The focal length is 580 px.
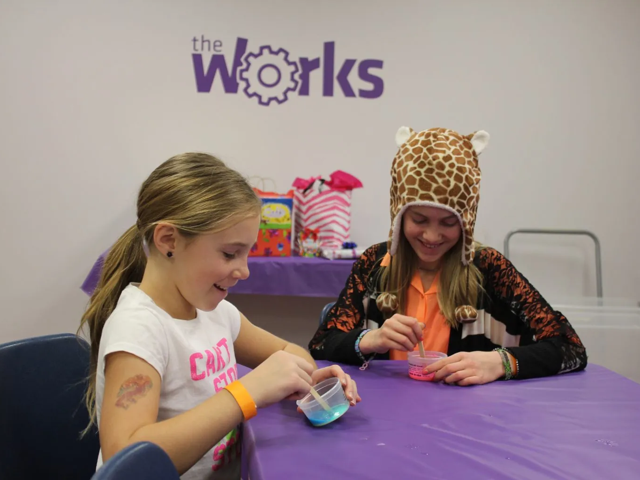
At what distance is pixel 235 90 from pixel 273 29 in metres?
0.42

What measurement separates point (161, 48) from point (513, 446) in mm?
3036

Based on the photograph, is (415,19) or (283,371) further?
(415,19)

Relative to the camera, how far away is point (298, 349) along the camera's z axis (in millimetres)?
1450

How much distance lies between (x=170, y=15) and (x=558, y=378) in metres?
2.90

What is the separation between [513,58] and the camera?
3475 mm

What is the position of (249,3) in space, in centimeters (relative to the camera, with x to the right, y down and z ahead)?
(-41, -137, 337)

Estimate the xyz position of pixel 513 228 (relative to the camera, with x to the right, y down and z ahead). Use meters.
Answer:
(1.17, -0.07, 3.55)

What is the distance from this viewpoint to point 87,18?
3.31m

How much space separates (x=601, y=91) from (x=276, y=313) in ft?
7.76

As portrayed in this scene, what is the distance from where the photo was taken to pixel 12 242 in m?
3.38

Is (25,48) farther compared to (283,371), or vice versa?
(25,48)

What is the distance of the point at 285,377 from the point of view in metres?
1.05

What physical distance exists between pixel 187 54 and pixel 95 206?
104cm

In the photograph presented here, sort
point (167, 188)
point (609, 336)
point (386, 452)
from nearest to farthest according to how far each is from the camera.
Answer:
point (386, 452) < point (167, 188) < point (609, 336)

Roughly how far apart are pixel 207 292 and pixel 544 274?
117 inches

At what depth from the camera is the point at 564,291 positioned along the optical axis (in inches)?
142

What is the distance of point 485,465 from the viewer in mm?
927

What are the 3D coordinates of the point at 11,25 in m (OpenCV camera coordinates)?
(-1.76, -1.23, 3.28)

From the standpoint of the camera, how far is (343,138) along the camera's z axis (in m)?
3.47

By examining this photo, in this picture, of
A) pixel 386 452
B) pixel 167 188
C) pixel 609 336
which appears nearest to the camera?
pixel 386 452

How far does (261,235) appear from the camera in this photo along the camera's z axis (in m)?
3.09
